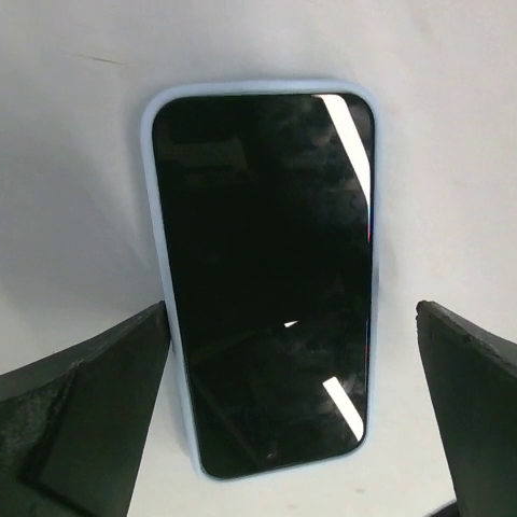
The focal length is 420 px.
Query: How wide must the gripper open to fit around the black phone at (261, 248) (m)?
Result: about 0.073 m
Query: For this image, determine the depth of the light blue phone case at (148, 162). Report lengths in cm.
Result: about 12.7 cm
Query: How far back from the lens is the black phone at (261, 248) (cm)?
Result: about 14.0 cm
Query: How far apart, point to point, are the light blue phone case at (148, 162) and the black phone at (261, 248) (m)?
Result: about 0.044 m
